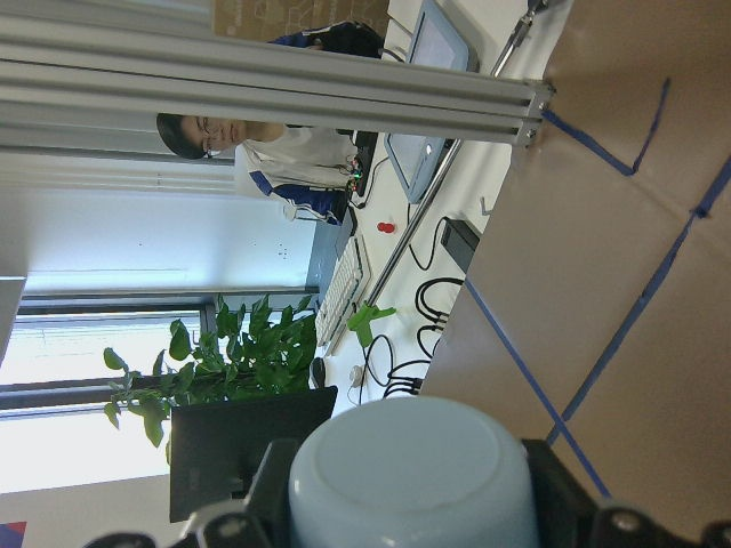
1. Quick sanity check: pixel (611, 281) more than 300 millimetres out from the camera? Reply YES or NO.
YES
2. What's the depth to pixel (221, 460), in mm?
About 1092 millimetres.
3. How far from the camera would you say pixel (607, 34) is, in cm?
Approximately 48.5 centimetres.
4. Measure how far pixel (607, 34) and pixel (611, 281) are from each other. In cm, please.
Estimated: 22.6 centimetres.
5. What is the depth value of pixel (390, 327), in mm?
Around 1150 millimetres.
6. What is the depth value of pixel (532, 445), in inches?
5.7 inches.
